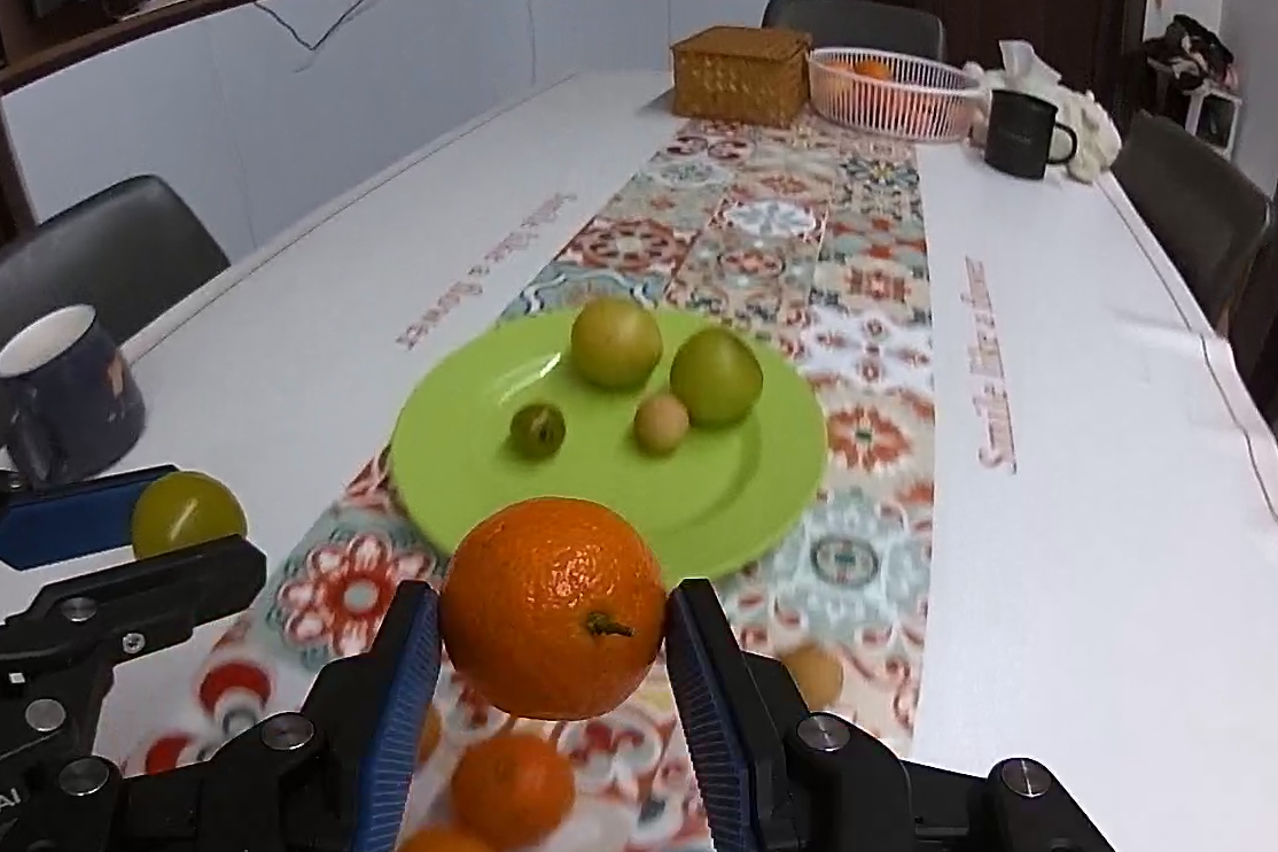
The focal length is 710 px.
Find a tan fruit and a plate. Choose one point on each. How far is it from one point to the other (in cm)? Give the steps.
Tan fruit: pixel (816, 672), depth ≈ 23.3 cm
Plate: pixel (727, 503), depth ≈ 32.0 cm
Difference across the image ≈ 5.4 cm
Depth difference = 32.0 − 23.3 = 8.7 cm
Straight-line distance = √(difference across the image² + depth difference²) = √(5.4² + 8.7²) = 10.2 cm
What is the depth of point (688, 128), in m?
0.823
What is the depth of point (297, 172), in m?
1.265
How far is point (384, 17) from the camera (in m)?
1.341
